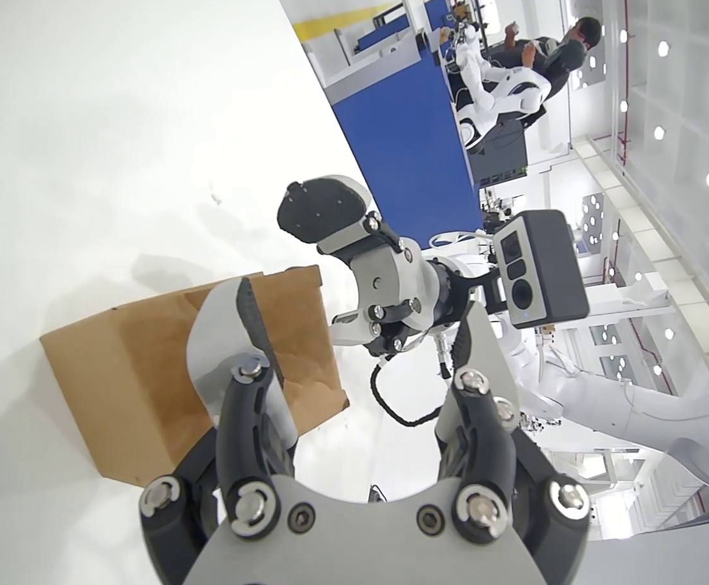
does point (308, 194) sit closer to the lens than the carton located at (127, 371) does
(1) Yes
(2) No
(2) No
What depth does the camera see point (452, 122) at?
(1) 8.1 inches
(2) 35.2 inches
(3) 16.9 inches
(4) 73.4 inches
(2) 35.2 inches
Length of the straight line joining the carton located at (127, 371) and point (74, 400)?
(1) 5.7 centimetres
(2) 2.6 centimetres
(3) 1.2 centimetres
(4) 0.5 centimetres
(1) 5.7 centimetres
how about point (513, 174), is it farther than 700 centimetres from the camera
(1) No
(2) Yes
(1) No
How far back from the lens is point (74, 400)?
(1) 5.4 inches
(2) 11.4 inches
(1) 5.4 inches
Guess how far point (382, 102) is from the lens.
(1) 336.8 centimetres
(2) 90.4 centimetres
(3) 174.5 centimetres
(2) 90.4 centimetres
